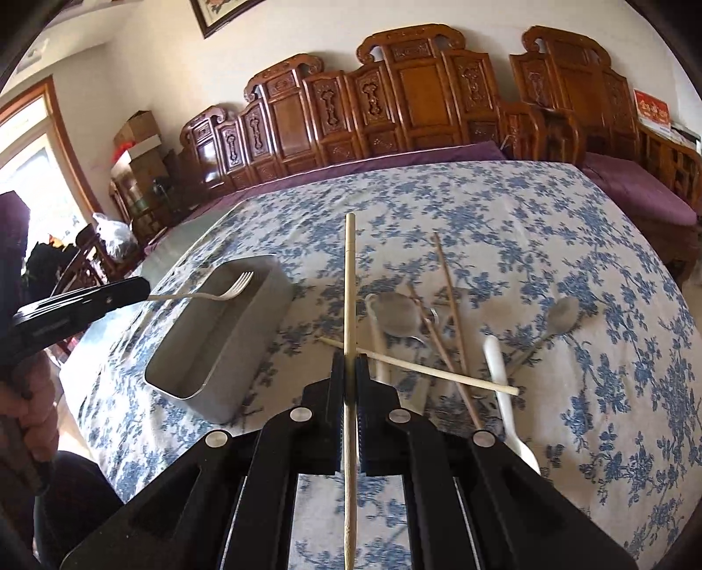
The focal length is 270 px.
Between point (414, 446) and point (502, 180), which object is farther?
point (502, 180)

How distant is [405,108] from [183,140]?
1.587m

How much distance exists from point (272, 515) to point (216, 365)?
0.669 ft

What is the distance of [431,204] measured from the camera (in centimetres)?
42.6

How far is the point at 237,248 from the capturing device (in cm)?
52.8

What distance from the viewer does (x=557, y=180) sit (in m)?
0.391

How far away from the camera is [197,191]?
169.1 cm

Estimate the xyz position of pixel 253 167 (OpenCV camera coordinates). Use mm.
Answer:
(-583, -780, 1438)

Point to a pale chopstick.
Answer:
[350,281]

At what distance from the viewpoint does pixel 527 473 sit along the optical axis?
0.150 ft

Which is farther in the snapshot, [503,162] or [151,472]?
[503,162]

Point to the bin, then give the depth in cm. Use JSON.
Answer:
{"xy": [228, 347], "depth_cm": 23.0}

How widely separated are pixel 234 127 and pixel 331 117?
669 mm

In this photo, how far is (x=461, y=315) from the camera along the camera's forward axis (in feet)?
0.815

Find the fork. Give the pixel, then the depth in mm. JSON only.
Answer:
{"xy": [211, 295], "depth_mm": 332}

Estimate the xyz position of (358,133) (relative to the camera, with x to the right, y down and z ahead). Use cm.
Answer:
(4.5, -79.0, 114.4)

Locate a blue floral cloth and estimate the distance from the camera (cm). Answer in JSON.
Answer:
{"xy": [571, 246], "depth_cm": 26.1}

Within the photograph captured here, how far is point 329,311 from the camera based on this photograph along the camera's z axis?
0.306 m

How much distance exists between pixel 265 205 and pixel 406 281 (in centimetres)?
50.9

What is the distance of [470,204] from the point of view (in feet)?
1.295

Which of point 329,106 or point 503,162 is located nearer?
point 503,162

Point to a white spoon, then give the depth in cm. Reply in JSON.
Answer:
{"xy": [503, 399], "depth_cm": 17.0}
